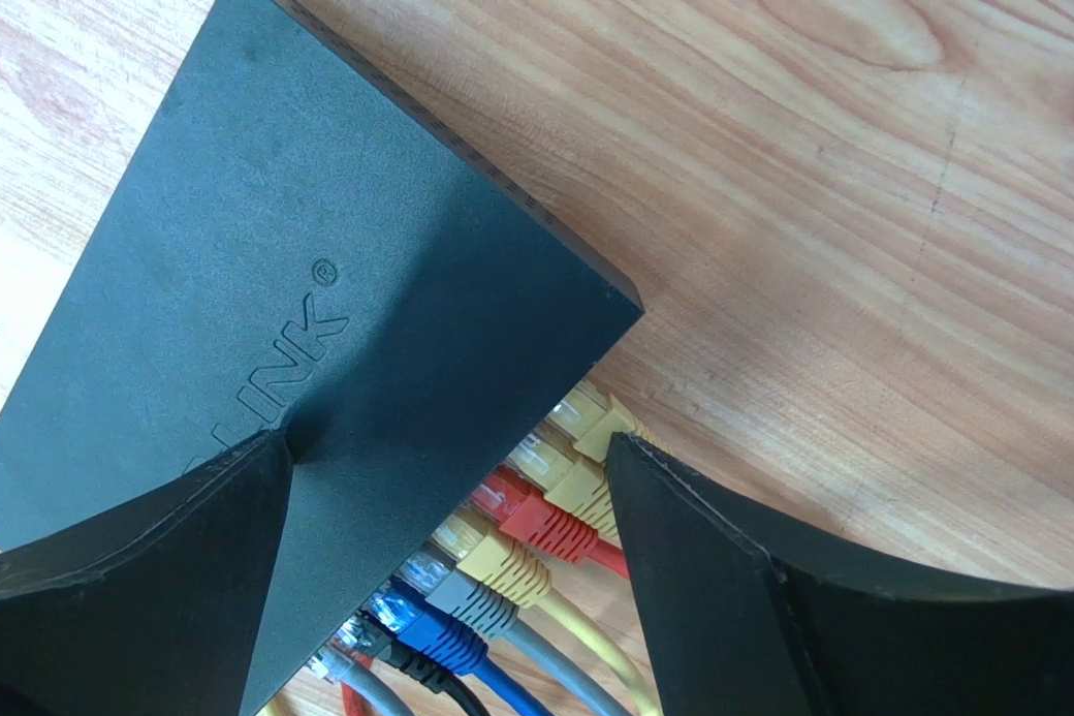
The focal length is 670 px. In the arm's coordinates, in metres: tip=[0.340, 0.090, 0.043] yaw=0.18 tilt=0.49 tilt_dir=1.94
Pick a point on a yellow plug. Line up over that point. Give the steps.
Yellow plug: pixel (545, 461)
Going straight down, the gripper lands at: (454, 446)
Gap right in the image ≈ 0.020 m
Gap up in the image ≈ -0.008 m
Image right, in the arm's axes = (cos(yaw), sin(yaw)) = (cos(0.18), sin(0.18)) = (0.984, 0.179)
Image up, in the arm's axes = (-sin(yaw), cos(yaw)) = (-0.179, 0.984)
Move = gap right * image right + gap up * image up = 0.020 * (0.984, 0.179) + (-0.008) * (-0.179, 0.984) = (0.021, -0.004) m
Target = tip + move = (0.340, 0.090) + (0.021, -0.004) = (0.361, 0.086) m
Distance to move = sqrt(0.021^2 + (-0.004)^2) = 0.021 m
Lined up before the move (within 0.02 m)? 0.021 >= 0.02, so no
